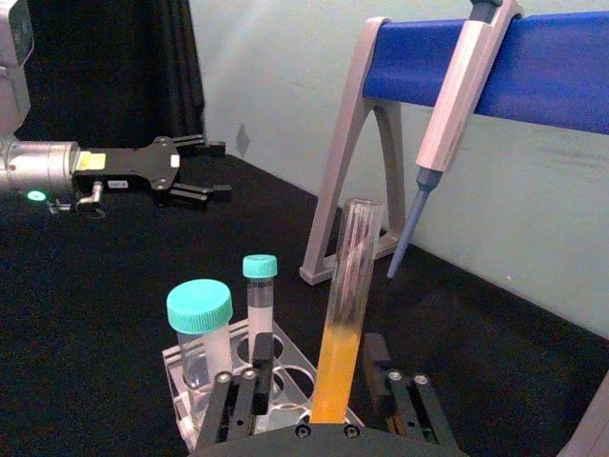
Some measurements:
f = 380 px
From where the picture was taken, the surface at (54, 359) is about 32.2 centimetres away.
Relative to the camera, the surface at (430, 260) sits at a depth of 48.6 centimetres.
In this image, the depth of the surface at (563, 147) is roughly 35.0 centimetres.
